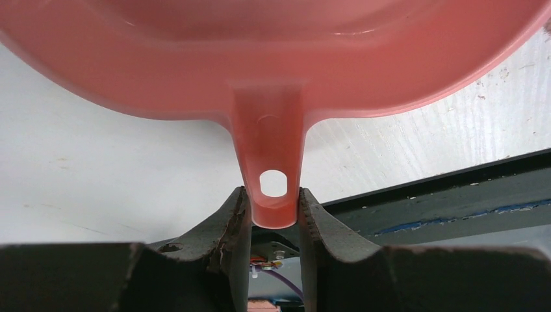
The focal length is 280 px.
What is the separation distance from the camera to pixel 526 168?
0.655 feet

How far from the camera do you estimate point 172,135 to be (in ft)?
0.504

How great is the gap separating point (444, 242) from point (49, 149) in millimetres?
373

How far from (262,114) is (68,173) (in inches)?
6.45

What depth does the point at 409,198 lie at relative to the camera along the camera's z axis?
0.234 m

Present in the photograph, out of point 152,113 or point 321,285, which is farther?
point 152,113

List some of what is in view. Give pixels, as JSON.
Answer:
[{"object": "dustpan handle", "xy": [273, 175]}]

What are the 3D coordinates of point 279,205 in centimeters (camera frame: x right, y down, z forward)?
(-0.1, 1.8, 12.8)

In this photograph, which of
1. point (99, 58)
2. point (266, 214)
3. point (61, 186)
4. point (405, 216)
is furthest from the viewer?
point (405, 216)

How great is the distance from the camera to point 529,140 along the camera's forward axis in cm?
16.0

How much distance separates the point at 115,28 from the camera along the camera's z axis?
0.095 meters

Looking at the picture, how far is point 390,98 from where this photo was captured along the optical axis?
0.306 feet

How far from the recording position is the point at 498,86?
12.5cm

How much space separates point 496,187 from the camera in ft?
0.713

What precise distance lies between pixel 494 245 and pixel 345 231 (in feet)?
1.152

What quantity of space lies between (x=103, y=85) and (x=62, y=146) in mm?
101

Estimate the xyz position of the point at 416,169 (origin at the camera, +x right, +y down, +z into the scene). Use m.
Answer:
(0.089, 0.003, 0.187)

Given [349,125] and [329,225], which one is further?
[349,125]
